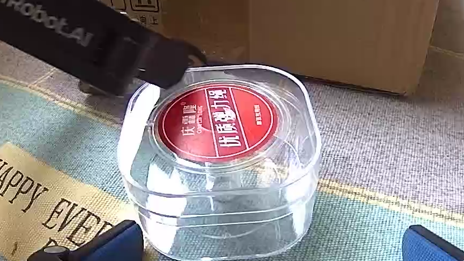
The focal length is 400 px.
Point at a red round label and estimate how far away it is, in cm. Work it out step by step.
Position in the image: (213, 121)
Edge pixels: (157, 124), (277, 119)
Apparent span = sqrt((277 - 157)**2 + (124 - 119)**2) = 120 px
True span ~ 4.2 cm
Depth = focal length * true span / apparent span = 400 * 4.2 / 120 = 14.0 cm
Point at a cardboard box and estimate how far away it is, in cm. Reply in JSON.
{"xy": [309, 12], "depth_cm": 20.3}
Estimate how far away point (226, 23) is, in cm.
22.1
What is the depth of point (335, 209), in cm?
16.9
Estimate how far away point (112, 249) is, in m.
0.109
